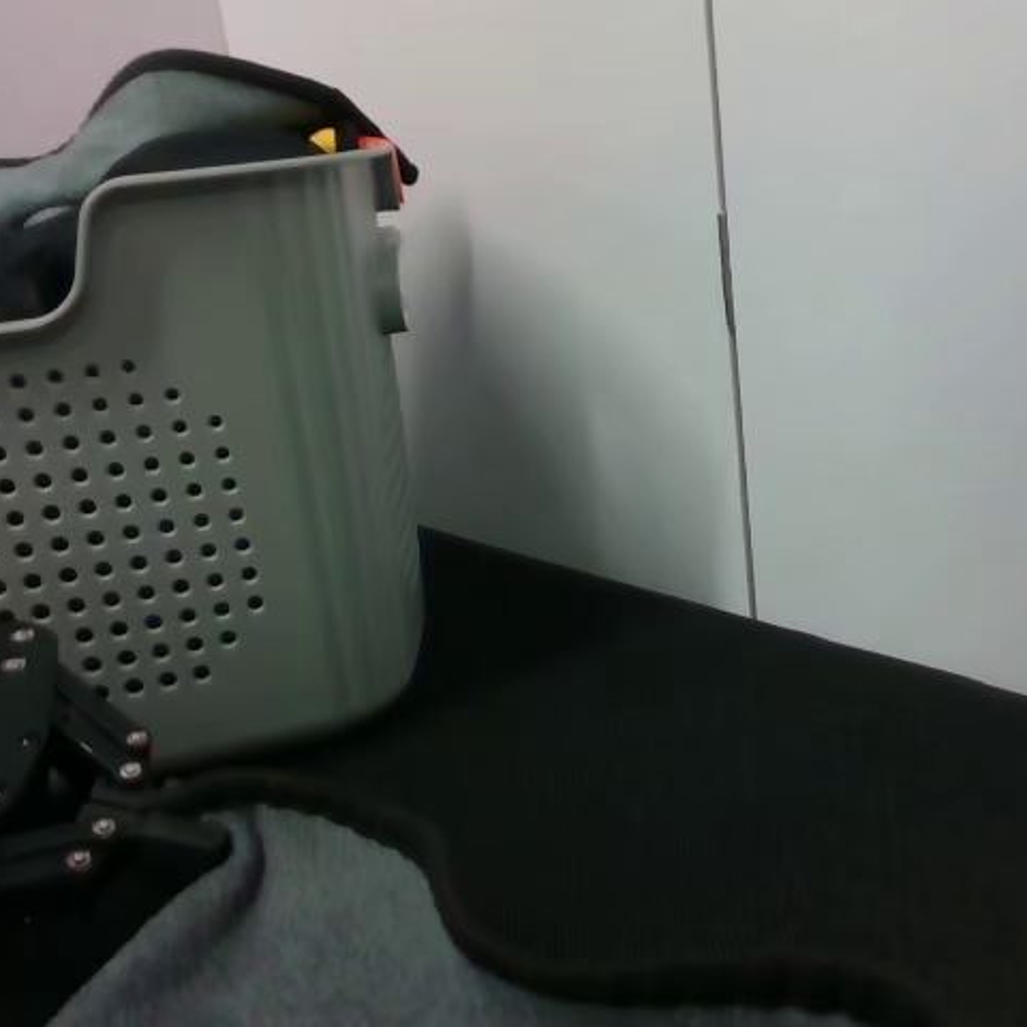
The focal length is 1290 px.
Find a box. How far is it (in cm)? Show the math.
Pixel: (204, 469)
Edge pixels: (181, 170), (214, 756)
Size in the image = sqrt((214 - 181)^2 + (756 - 170)^2) = 587 px
Real size ≈ 19.4 cm
Distance = focal length * real size / size in the image = 1290 * 19.4 / 587 = 42.6 cm
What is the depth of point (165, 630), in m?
0.425
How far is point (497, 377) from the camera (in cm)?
66.6
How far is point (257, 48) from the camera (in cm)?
73.8
